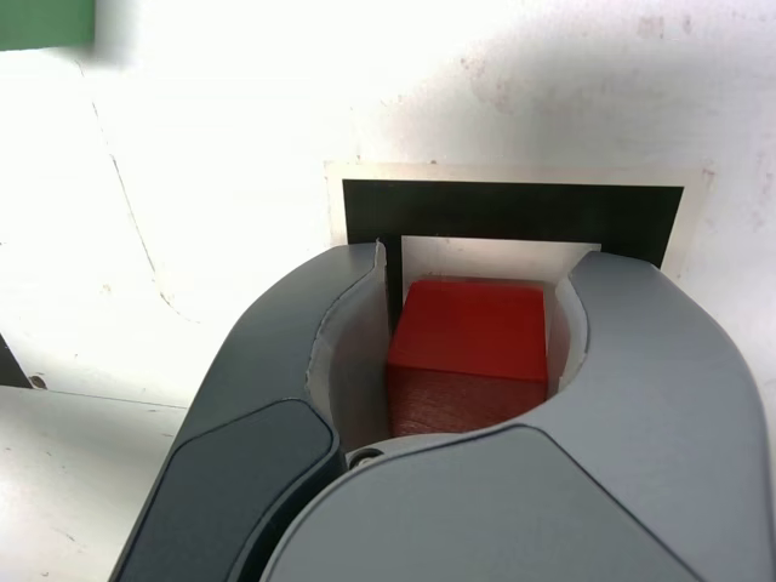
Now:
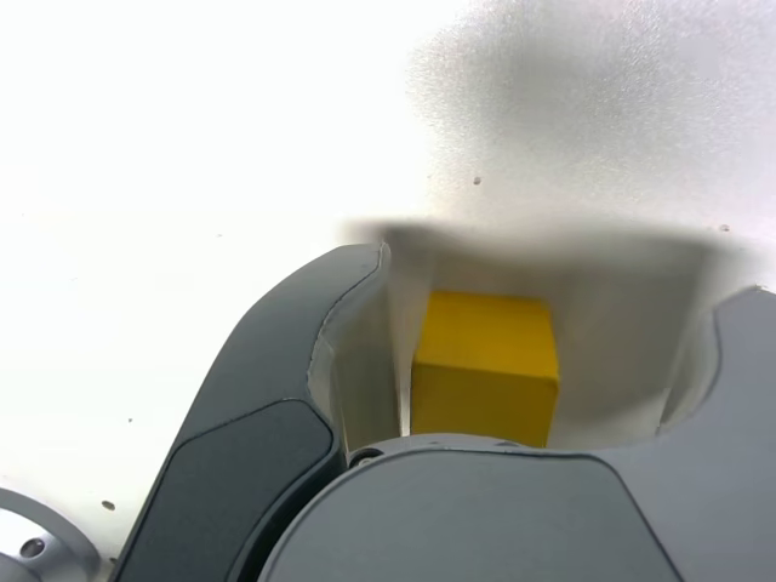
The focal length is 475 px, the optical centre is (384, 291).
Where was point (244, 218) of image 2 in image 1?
out of view
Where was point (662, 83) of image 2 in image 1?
out of view
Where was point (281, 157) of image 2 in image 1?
out of view
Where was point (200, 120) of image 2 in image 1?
out of view
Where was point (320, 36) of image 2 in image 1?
out of view
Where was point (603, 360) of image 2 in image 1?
out of view
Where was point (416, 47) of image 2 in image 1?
out of view
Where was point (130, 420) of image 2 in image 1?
out of view
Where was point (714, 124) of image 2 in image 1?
out of view
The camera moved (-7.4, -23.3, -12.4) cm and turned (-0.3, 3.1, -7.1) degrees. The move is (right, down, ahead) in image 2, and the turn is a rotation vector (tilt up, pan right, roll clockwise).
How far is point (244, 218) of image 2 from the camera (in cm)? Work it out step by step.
In image 1: out of view, so can't triangulate
Depth ≈ 16.6 cm
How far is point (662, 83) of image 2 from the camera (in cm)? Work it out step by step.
In image 1: out of view, so can't triangulate
Depth ≈ 12.0 cm
